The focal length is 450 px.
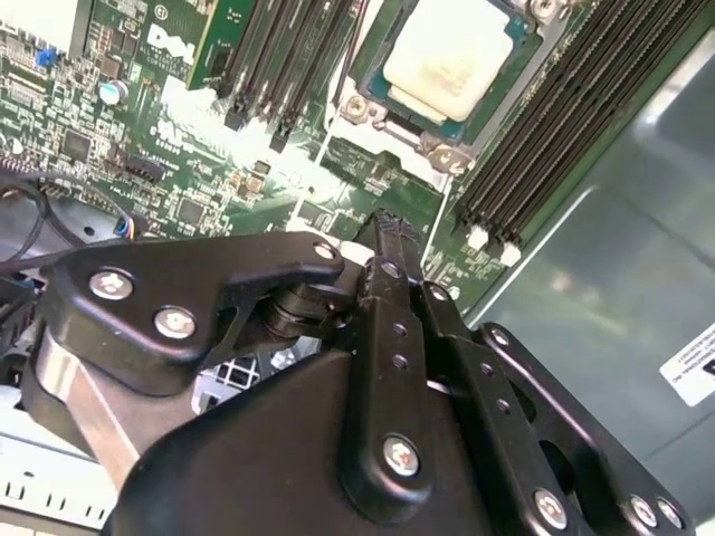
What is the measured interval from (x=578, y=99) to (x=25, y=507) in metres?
0.33

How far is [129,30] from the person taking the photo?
0.18 metres

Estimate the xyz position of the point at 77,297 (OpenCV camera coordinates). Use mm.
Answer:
(-40, 5, 64)

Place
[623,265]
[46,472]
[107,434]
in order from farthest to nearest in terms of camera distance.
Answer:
[46,472], [623,265], [107,434]

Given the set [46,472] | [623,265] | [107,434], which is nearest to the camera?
[107,434]

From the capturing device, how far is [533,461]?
73 mm

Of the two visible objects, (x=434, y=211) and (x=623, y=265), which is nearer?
(x=623, y=265)

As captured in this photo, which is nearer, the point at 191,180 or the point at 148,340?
the point at 148,340

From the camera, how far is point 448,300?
0.13m

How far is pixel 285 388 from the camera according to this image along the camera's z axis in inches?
2.84

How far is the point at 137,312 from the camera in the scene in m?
0.07

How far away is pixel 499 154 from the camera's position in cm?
20.6

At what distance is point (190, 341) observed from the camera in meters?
0.07

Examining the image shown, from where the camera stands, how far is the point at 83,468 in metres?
0.20

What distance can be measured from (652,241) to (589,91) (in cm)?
7.3

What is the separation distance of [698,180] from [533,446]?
0.14m

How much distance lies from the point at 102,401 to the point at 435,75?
0.17 metres

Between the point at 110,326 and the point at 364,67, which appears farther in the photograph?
the point at 364,67

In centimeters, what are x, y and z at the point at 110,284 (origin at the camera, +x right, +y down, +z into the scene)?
(-3.9, 0.3, 6.9)

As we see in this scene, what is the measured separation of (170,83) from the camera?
19.2 centimetres

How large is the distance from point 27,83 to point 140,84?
0.05 m

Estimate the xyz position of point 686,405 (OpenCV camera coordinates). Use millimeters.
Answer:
(99, 42, 131)

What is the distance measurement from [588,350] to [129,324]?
16.7cm
